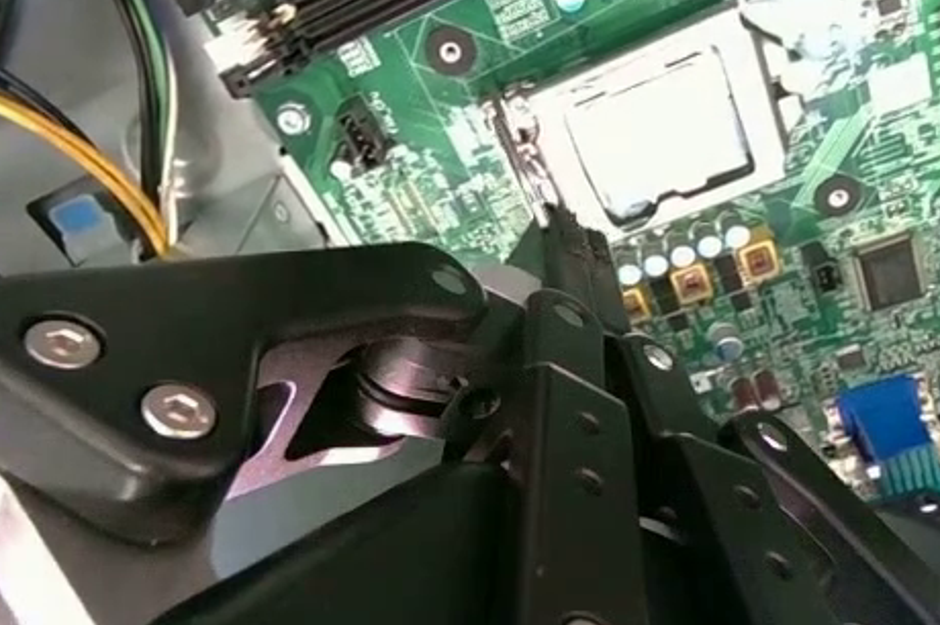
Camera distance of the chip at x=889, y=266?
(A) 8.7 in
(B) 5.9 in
A
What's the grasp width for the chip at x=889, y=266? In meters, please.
0.015 m
